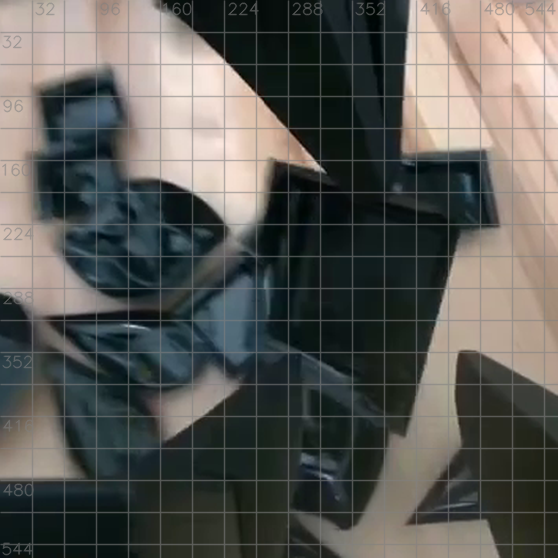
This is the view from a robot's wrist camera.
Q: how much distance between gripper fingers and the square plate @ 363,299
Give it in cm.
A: 3.3 cm
